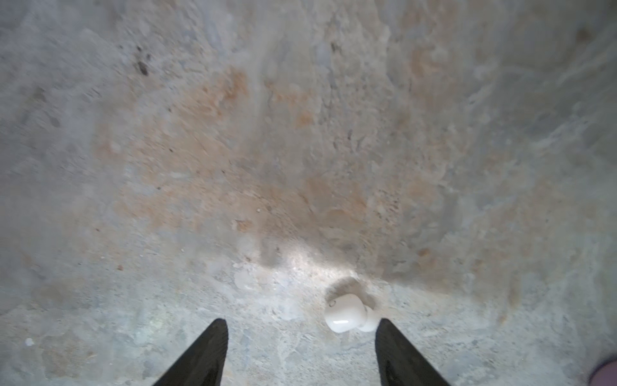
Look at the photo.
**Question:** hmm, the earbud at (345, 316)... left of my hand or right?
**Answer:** right

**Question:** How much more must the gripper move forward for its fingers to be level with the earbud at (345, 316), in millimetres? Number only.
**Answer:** 20

